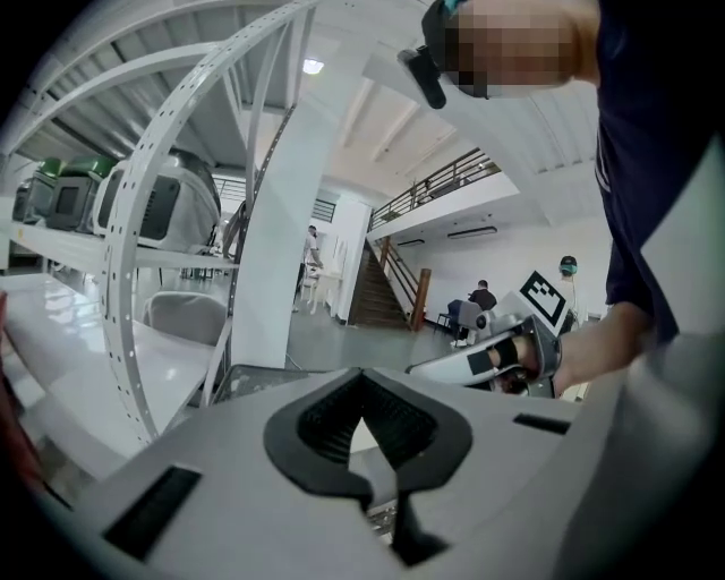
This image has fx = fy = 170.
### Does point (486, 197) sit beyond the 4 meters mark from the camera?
no

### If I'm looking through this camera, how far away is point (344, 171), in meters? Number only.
4.798

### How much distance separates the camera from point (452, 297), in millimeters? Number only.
3831

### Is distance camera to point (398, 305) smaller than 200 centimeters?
no

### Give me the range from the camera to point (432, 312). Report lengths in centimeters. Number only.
433.4

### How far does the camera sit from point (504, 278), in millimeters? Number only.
2755

